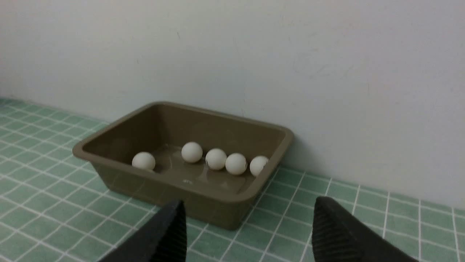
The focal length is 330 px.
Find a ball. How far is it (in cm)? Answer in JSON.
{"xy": [236, 162], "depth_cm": 45.3}
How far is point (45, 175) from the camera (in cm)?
42.8
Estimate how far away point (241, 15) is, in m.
0.439
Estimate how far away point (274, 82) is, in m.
0.462
